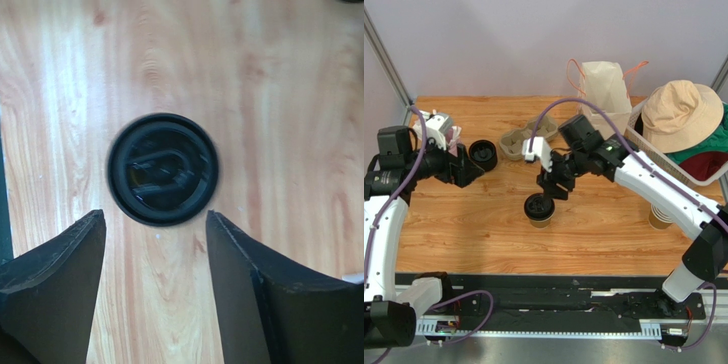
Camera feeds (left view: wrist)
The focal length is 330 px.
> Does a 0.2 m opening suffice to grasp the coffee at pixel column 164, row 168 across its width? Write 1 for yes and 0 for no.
1
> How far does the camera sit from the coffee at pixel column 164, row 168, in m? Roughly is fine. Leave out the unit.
0.24
